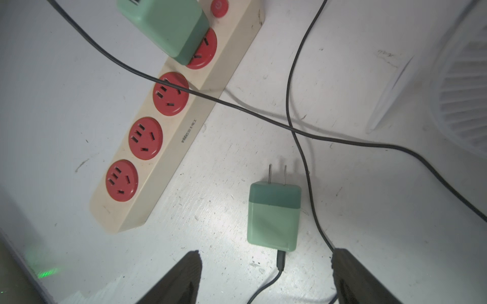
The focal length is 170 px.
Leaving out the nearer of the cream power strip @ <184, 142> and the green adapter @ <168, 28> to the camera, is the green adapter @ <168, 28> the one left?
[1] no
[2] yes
[1]
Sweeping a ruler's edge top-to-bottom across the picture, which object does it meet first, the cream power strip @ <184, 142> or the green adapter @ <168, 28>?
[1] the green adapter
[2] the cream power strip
[1]
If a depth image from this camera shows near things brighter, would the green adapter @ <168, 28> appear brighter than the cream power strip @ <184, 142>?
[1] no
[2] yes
[2]
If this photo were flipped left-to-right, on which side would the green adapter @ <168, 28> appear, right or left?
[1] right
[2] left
[1]
